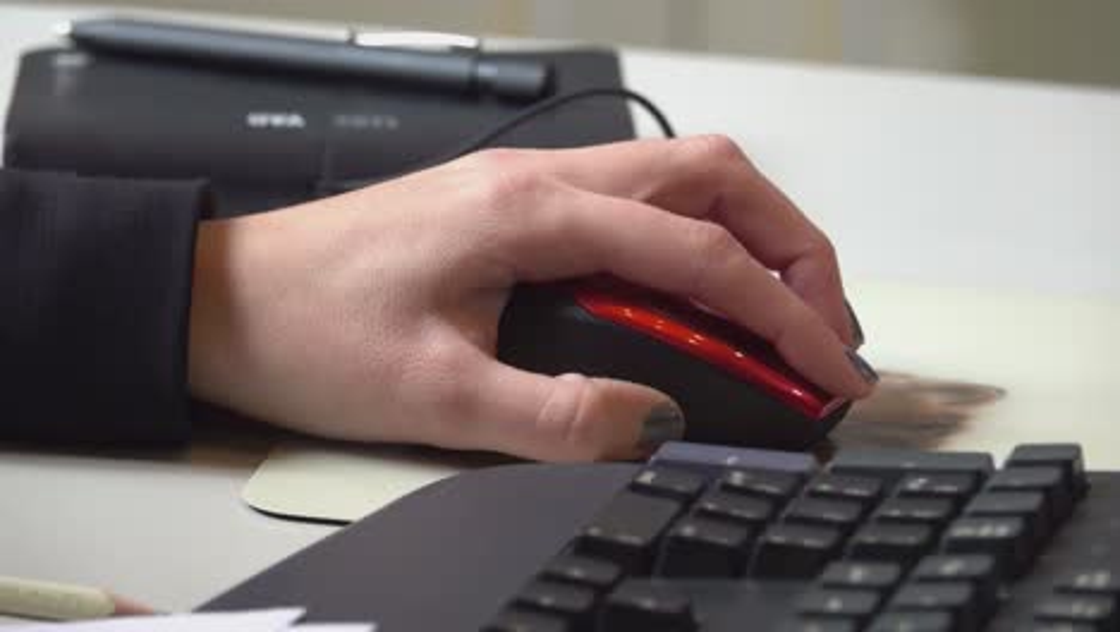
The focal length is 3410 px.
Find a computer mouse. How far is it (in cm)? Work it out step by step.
Location: (668, 360)
Edge pixels: (508, 302), (838, 422)
Size in pixels = sqrt((838 - 508)**2 + (422 - 302)**2) = 351 px
True size ~ 8.8 cm
Distance = focal length * true size / size in pixels = 3410 * 8.8 / 351 = 85.5 cm
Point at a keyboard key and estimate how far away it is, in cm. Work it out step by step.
Location: (731, 458)
Edge pixels: (649, 458), (814, 463)
Size in pixels = sqrt((814 - 649)**2 + (463 - 458)**2) = 165 px
True size ~ 3.7 cm
Distance = focal length * true size / size in pixels = 3410 * 3.7 / 165 = 76.5 cm
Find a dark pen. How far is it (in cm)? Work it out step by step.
Location: (319, 56)
Edge pixels: (65, 32), (549, 80)
Size in pixels = sqrt((549 - 65)**2 + (80 - 32)**2) = 486 px
True size ~ 16.1 cm
Distance = focal length * true size / size in pixels = 3410 * 16.1 / 486 = 113.0 cm
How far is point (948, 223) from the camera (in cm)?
108.3
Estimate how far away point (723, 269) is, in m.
0.852
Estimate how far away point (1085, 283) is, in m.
1.029
